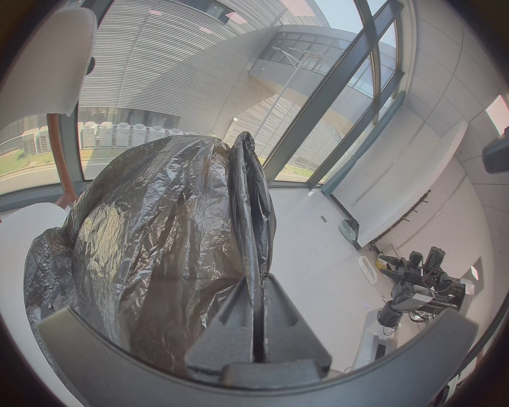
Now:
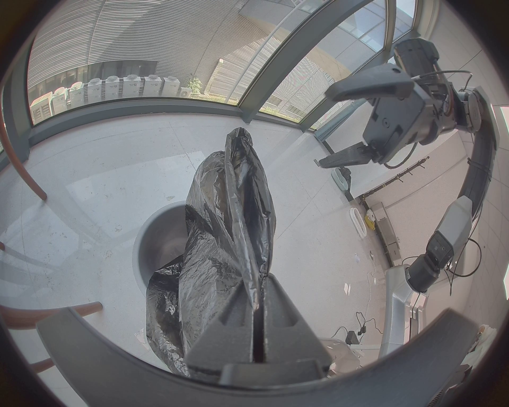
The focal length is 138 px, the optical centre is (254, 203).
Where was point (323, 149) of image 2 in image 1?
[330, 202]
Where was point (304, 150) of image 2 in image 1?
[311, 206]
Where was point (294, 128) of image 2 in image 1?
[302, 188]
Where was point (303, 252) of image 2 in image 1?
[310, 303]
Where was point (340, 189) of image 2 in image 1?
[348, 239]
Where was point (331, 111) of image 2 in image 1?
[336, 165]
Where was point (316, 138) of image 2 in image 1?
[323, 192]
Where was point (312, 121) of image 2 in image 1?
[319, 177]
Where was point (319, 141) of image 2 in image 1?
[326, 195]
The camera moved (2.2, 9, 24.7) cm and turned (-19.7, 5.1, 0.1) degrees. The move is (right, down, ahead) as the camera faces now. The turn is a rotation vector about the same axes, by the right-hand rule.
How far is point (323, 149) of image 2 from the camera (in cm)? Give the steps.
Same point in image 1: (330, 202)
Lens distortion: too large to triangulate
Depth ≈ 245.3 cm
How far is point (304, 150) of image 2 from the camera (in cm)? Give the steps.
Same point in image 1: (311, 206)
Lens distortion: small
With the camera's turn undone = (311, 206) rotated by (19.7, -5.1, -0.1) degrees = (300, 158)
Shift in y = 158 - 150 = 8 px, too small to triangulate
Depth ≈ 165.2 cm
